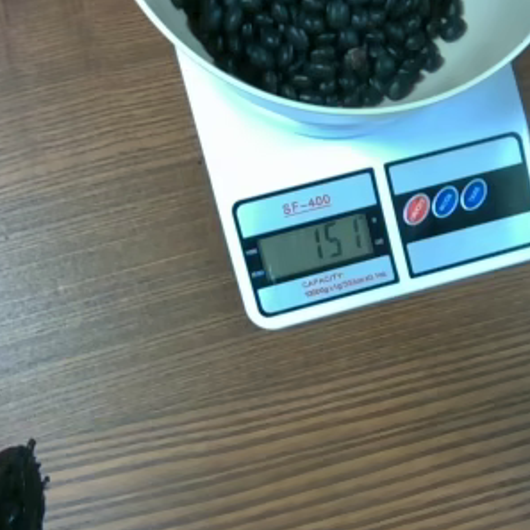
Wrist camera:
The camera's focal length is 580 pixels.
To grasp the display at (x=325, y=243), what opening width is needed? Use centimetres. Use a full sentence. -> The width of the display at (x=325, y=243) is 2.0 centimetres.
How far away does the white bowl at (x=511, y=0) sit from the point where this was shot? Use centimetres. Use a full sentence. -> In this image, the depth of the white bowl at (x=511, y=0) is roughly 22.1 centimetres.
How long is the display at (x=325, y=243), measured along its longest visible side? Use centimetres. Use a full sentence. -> The estimated length of the display at (x=325, y=243) is 5.1 centimetres.
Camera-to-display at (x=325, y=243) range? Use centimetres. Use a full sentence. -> The distance from the camera to the display at (x=325, y=243) is 27.1 centimetres.
